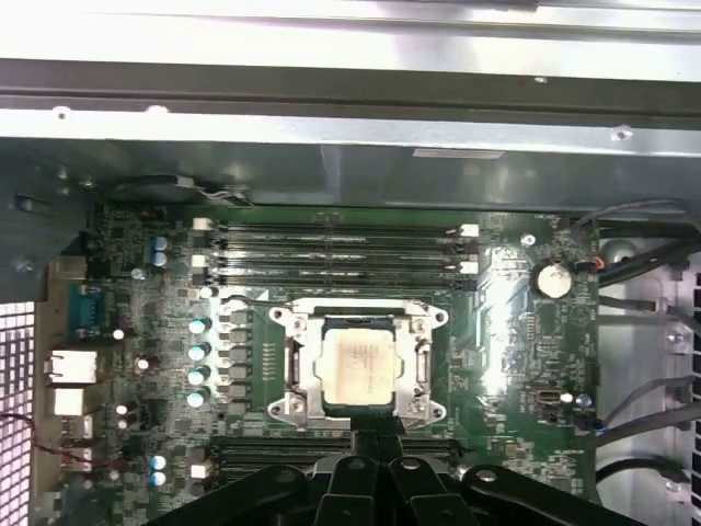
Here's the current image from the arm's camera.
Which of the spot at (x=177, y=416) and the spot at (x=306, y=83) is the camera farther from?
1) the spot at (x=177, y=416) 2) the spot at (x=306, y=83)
1
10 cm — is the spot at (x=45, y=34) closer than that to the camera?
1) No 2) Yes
1
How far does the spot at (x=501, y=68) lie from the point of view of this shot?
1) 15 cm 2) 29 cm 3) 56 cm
2
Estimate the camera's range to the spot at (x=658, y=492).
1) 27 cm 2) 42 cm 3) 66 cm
1
